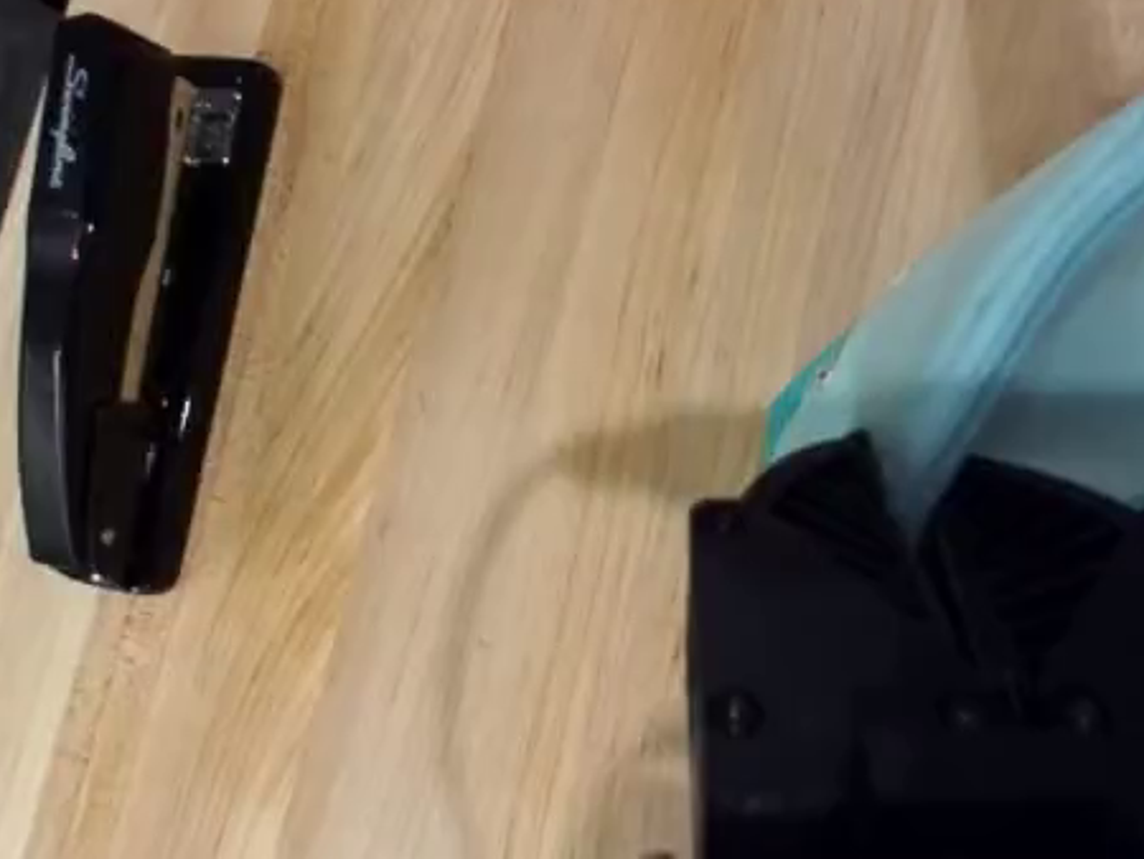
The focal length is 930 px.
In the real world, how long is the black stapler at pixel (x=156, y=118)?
16.6 centimeters
